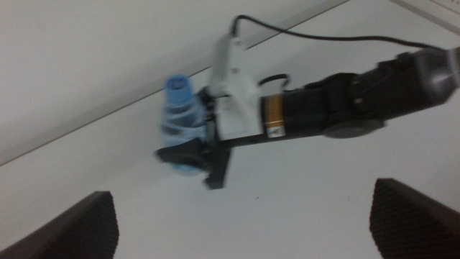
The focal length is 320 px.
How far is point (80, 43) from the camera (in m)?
0.541
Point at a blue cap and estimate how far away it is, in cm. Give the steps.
Position in the image: (177, 85)
Endpoints: (165, 91), (191, 87)
Span in the image = √((191 − 165)² + (91 − 87)²) = 26 px
Physical span ≈ 3.2 cm
Depth = focal length × physical span ÷ span in the image = 320 × 3.2 ÷ 26 = 39.4 cm
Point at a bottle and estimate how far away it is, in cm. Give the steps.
Position in the image: (184, 111)
Endpoints: (183, 75), (183, 142)
Span in the image = 142 − 75 = 67 px
Physical span ≈ 8.4 cm
Depth = focal length × physical span ÷ span in the image = 320 × 8.4 ÷ 67 = 40.1 cm
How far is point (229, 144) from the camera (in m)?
0.396
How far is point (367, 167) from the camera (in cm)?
54.7
